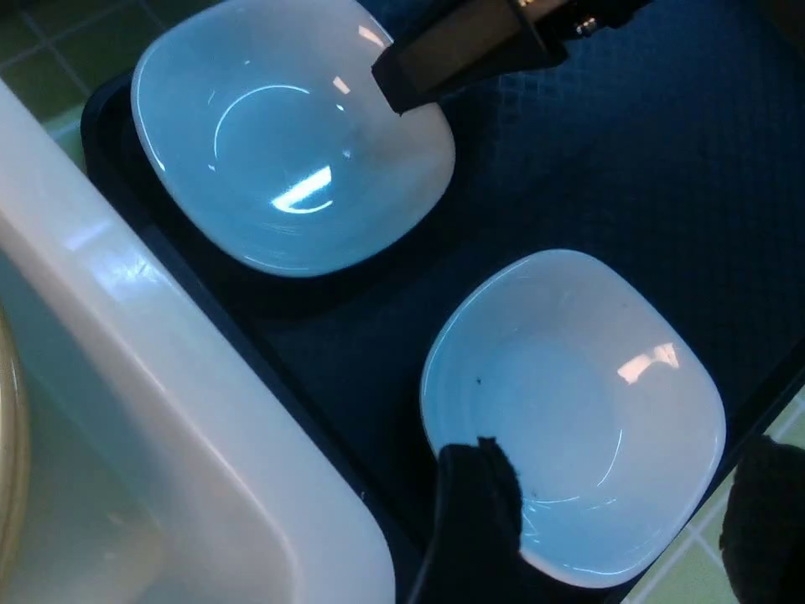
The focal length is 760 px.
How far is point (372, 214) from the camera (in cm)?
33.2
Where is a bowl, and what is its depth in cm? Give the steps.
Position in the image: (564, 374)
Edge pixels: (471, 294), (676, 534)
Size in the image = sqrt((676 - 471)**2 + (534 - 294)**2) = 316 px
True size ~ 12.9 cm
Distance = focal length * true size / size in the image = 760 * 12.9 / 316 = 31.0 cm
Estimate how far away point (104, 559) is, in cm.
28.2
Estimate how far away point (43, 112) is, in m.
0.329
